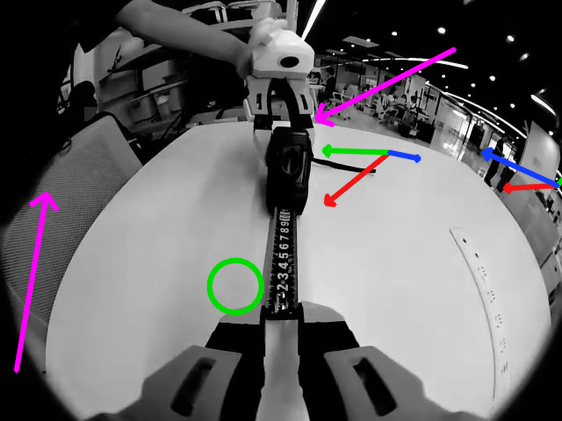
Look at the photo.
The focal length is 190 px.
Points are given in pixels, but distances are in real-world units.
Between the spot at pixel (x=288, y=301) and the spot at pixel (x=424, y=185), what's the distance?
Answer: 358 mm.
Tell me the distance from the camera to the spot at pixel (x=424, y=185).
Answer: 298 mm.
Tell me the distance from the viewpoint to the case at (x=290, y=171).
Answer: 180 mm.
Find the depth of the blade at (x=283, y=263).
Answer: 148 mm.
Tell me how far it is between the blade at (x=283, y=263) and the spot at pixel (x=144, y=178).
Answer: 311 mm.
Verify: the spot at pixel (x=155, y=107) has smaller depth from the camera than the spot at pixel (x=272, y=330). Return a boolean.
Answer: False
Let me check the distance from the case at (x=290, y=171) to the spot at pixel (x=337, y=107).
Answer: 4776 mm.
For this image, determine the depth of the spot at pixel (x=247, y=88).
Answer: 201 mm.
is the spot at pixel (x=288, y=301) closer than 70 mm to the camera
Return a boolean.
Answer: False
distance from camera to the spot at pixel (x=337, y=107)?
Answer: 3899 mm.
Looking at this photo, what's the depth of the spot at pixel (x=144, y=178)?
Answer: 272 mm.
